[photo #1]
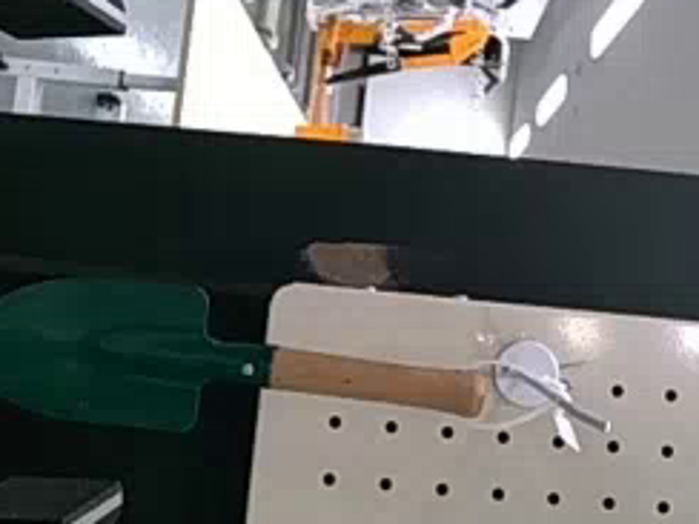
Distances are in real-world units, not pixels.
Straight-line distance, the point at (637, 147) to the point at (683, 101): 394 millimeters.
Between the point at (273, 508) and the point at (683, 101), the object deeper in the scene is the point at (683, 101).
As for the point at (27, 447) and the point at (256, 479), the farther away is the point at (27, 447).
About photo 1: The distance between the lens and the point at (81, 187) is 409 millimeters.
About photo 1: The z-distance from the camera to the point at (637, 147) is 3211 millimeters.
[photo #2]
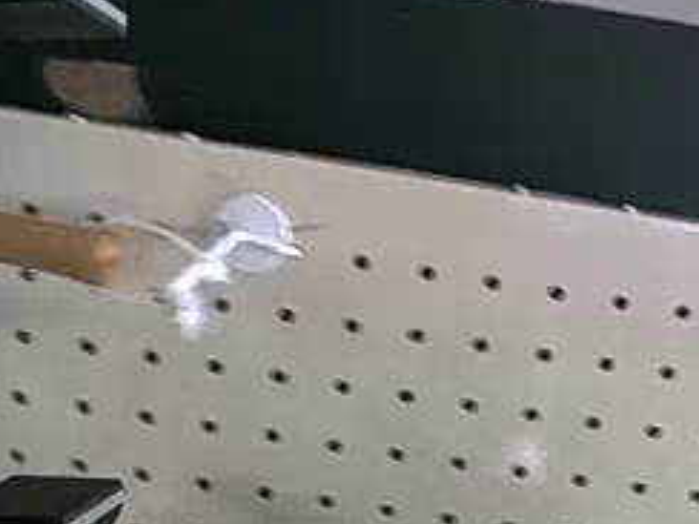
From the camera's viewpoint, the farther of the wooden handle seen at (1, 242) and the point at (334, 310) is the point at (334, 310).
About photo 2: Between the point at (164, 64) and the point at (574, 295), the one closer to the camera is the point at (574, 295).
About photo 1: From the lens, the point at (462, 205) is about 382 millimeters away.
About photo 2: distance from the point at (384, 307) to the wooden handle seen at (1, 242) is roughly 145 millimeters
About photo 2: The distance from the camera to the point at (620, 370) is 269 millimeters.
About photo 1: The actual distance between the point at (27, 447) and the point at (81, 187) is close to 161 millimeters.
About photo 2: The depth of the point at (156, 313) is 287 millimeters.
